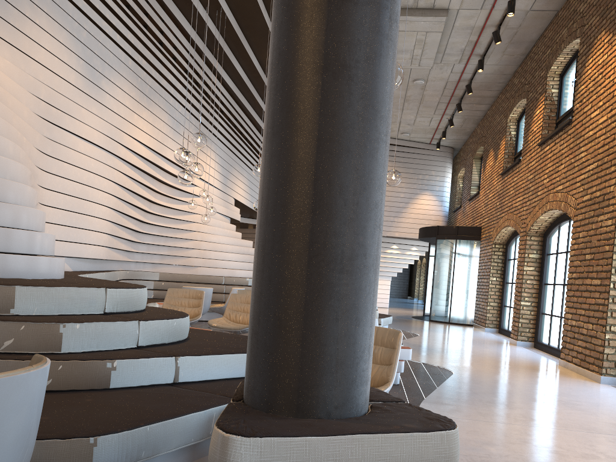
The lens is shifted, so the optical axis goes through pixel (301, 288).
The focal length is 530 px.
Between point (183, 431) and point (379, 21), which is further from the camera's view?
point (183, 431)

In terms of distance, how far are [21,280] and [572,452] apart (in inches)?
153

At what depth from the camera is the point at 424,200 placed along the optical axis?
19343 mm

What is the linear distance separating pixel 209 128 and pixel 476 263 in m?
8.14

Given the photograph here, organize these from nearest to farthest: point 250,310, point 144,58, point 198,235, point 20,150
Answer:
1. point 250,310
2. point 20,150
3. point 144,58
4. point 198,235

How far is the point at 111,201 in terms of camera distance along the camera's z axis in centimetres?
735

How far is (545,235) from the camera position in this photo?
33.7 feet

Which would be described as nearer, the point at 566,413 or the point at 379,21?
the point at 379,21

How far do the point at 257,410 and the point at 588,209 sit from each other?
7.51 metres

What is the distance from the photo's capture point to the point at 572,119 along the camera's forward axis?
27.5 feet

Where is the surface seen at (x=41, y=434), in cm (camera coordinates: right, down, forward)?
(-105, 59, 213)

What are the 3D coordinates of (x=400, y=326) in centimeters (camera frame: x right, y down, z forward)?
(242, 93, 1296)

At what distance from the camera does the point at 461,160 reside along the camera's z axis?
19152 millimetres

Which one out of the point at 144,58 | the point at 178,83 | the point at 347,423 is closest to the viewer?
the point at 347,423

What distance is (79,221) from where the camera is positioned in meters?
6.45

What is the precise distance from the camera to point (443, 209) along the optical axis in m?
19.4

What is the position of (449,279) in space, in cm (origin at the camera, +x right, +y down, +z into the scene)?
(418, -25, 1501)

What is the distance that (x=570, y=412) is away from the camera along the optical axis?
490cm

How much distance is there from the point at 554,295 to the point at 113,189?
772 cm

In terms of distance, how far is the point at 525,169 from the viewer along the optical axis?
10.8m

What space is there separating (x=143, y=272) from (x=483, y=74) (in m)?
9.11

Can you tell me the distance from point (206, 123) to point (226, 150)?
5.21 ft

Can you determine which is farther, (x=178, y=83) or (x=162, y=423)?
(x=178, y=83)
